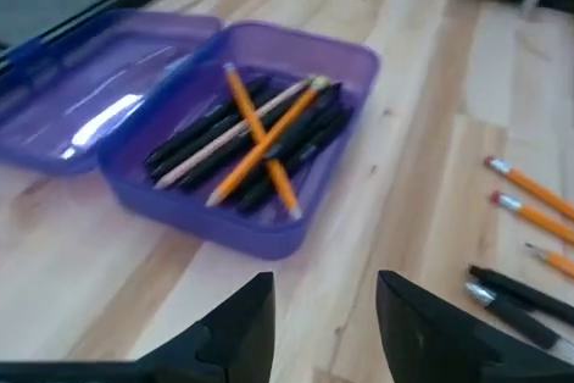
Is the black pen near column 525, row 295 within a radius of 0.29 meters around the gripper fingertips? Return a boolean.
True
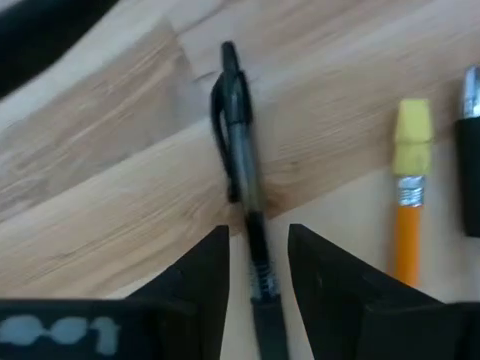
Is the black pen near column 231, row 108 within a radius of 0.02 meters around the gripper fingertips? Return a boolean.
False
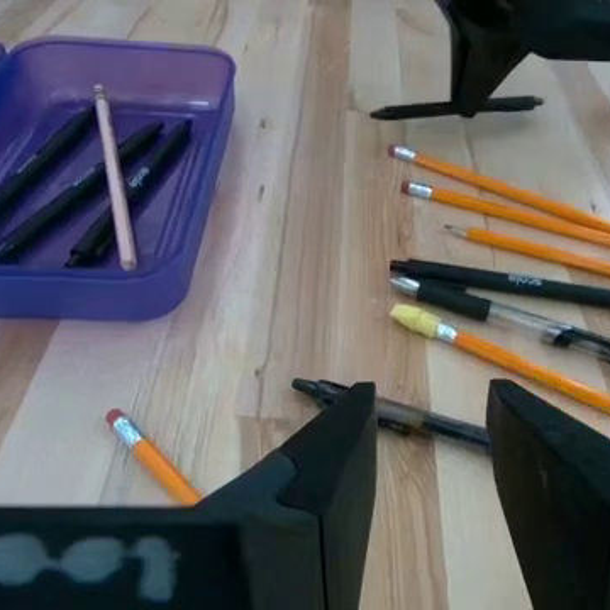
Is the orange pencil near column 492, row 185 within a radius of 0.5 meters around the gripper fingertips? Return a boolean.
True
